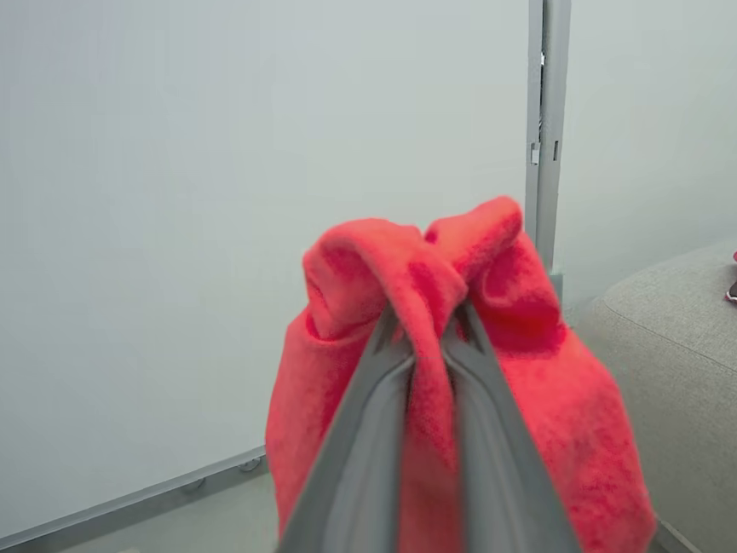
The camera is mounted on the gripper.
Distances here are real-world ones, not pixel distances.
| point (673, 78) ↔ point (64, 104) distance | 97.0 centimetres |
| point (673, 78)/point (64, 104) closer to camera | point (64, 104) |
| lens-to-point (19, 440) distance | 56.2 centimetres |
